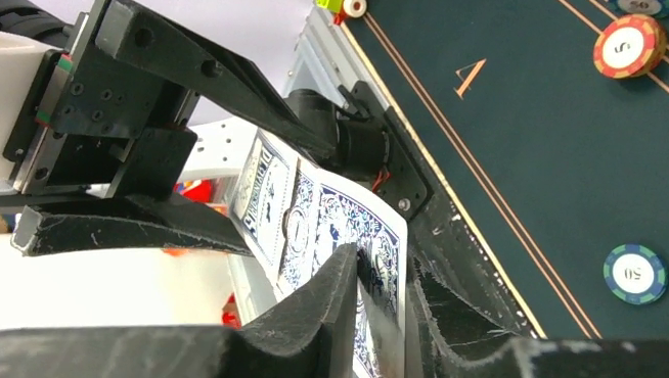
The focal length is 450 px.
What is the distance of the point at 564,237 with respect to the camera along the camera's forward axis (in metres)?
0.334

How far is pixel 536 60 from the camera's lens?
360mm

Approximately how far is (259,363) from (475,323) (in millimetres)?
51

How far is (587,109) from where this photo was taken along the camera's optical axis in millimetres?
321

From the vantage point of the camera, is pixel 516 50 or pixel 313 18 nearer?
pixel 516 50

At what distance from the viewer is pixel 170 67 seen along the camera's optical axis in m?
0.196

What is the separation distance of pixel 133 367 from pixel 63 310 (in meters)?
2.748

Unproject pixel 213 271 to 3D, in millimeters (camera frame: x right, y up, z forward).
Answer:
(-719, -495, 2741)

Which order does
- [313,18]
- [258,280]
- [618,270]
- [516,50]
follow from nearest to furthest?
1. [618,270]
2. [516,50]
3. [313,18]
4. [258,280]

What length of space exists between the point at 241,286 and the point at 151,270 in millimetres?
1911

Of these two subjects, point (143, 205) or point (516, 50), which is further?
point (516, 50)

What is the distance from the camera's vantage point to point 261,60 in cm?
74.1

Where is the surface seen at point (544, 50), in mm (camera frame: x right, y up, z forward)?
(175, 116, 354)

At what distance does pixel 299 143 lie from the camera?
0.239 metres

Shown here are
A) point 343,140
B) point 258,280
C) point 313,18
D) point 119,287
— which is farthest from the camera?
point 119,287

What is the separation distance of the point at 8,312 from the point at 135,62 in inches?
102.60

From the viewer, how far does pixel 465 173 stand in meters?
0.426

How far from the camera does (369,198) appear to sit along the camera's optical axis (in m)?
0.153

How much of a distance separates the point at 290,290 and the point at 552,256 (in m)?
0.242

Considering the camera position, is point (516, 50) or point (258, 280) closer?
point (516, 50)

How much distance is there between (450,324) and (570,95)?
1.049 feet

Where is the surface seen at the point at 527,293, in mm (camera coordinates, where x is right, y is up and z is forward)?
(164, -89, 362)

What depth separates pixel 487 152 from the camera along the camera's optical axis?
40.4 centimetres
